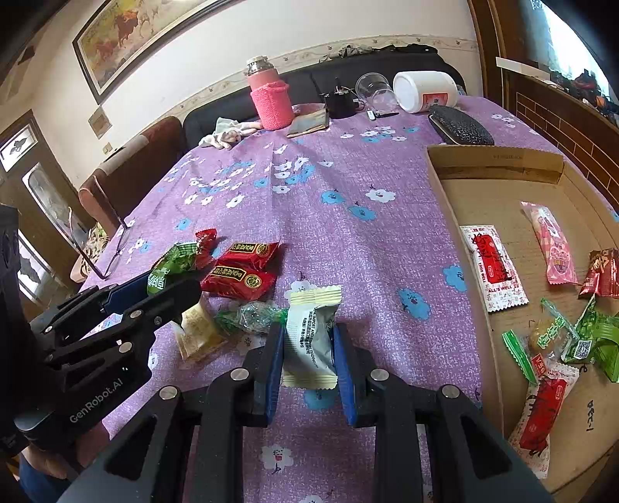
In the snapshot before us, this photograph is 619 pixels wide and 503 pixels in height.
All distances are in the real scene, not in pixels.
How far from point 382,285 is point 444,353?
5.9cm

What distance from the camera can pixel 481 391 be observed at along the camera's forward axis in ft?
0.30

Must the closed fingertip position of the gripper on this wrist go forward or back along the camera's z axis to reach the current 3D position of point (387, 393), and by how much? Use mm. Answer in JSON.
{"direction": "back", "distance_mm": 60}

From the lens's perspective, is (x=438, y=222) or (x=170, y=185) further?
(x=170, y=185)

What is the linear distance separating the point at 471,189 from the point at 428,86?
26.4 centimetres

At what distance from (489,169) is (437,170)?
66mm

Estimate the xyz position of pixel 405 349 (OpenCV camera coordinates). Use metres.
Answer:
(0.055, 0.046, 0.118)

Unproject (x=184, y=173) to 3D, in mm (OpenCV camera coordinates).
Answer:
(-283, -220, 473)

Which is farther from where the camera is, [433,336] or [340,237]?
[340,237]

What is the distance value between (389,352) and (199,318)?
0.479ft

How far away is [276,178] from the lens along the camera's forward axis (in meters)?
0.29

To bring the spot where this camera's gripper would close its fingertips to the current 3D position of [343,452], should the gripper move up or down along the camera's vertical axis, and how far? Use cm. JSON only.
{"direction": "down", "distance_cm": 6.3}

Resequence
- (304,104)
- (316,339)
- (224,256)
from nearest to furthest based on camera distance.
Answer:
1. (316,339)
2. (224,256)
3. (304,104)

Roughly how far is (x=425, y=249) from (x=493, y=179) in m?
0.14

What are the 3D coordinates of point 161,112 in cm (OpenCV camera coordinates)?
(-119.4, -127.9, 138.5)

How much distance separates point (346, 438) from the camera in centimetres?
10.4

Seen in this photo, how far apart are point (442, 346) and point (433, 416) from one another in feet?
0.23

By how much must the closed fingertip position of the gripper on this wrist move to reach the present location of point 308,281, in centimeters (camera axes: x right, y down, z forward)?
(0.1, -2.6, 5.1)

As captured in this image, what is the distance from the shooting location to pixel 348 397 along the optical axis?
2.96 inches

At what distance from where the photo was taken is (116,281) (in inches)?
11.26

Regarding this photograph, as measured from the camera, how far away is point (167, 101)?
131.5 centimetres

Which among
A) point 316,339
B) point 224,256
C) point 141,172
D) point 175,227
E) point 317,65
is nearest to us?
point 316,339

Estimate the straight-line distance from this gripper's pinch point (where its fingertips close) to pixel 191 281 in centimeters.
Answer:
7.7

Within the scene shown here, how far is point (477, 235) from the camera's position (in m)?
0.14

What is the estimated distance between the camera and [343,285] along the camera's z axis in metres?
0.17

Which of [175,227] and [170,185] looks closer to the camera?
[175,227]

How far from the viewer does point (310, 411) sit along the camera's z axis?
12.0 cm
